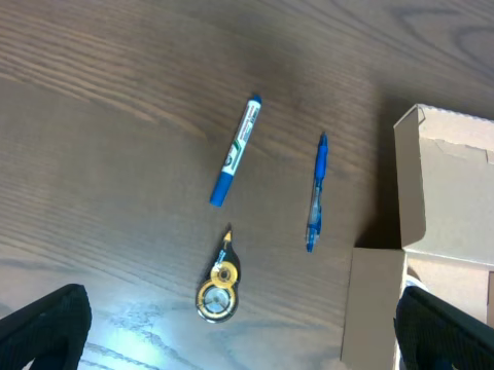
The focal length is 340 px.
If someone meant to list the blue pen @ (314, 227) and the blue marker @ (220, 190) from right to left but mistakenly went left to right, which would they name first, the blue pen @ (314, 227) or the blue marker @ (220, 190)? the blue marker
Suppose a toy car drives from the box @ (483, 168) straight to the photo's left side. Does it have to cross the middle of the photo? yes
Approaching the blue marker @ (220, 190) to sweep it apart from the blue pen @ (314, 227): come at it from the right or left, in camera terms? right
